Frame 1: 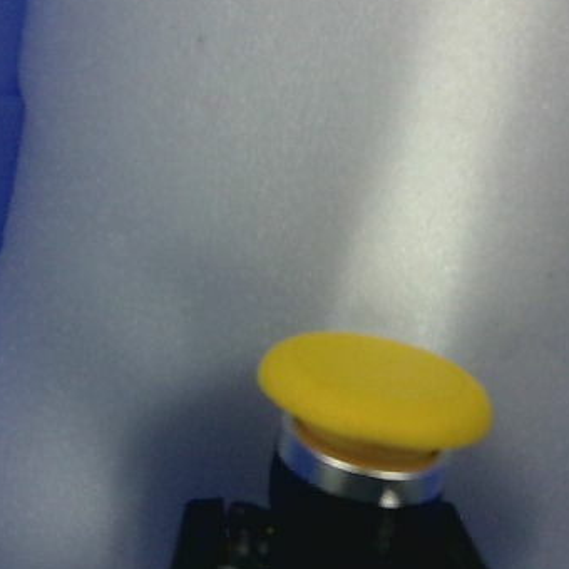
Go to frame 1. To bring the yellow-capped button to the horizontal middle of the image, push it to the left.
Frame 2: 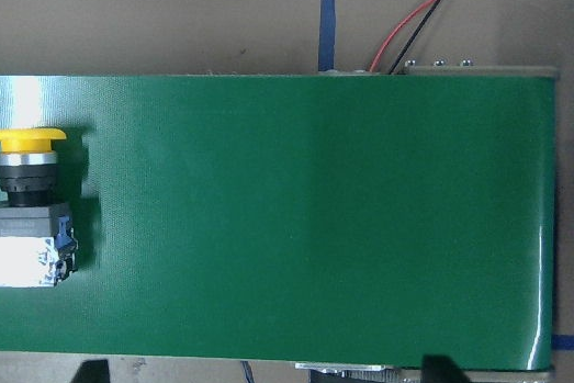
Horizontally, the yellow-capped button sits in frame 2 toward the left.
